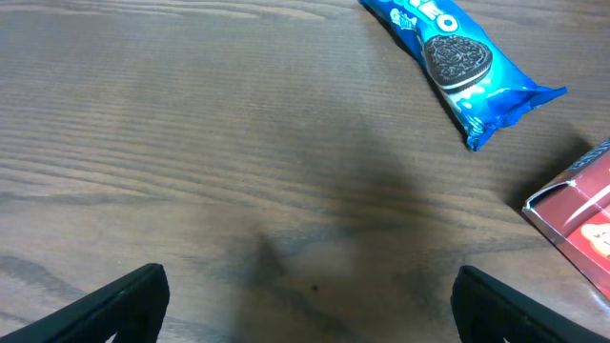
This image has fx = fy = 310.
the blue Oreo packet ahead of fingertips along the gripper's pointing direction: 4 inches
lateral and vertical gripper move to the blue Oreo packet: Right by 4 inches, then up by 1 inch
